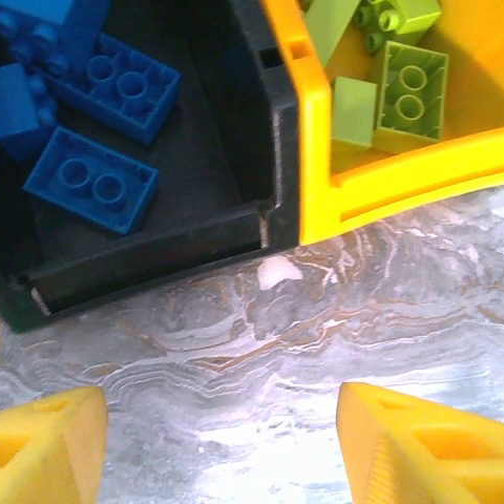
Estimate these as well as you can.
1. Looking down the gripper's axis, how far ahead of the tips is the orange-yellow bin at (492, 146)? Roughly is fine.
11 cm along the approach axis.
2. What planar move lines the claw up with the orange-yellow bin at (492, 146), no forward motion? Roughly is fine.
The offset is 12 cm right and 4 cm up.
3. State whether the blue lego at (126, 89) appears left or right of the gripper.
Should be left.
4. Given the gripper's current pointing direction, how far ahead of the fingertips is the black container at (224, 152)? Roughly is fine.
14 cm.
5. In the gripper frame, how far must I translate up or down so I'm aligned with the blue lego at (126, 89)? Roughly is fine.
You need 6 cm up.
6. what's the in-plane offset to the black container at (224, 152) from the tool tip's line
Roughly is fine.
Shift 0 cm right and 3 cm up.
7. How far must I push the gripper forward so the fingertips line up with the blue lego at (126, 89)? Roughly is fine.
Around 13 cm to go.
